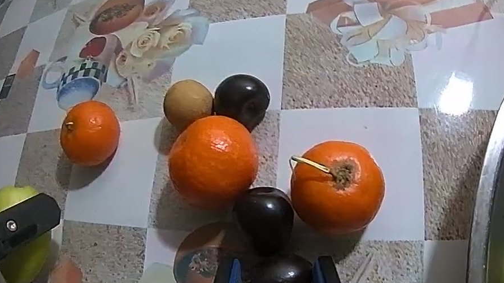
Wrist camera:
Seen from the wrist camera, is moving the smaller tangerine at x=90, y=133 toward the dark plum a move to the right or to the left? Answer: right
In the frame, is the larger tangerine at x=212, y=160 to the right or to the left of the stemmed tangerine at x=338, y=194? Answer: left
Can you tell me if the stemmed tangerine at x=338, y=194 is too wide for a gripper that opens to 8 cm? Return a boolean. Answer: false
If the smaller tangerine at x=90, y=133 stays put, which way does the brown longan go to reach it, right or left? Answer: left
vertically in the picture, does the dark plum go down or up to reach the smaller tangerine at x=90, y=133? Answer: up
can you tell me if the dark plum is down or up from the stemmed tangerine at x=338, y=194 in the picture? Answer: down
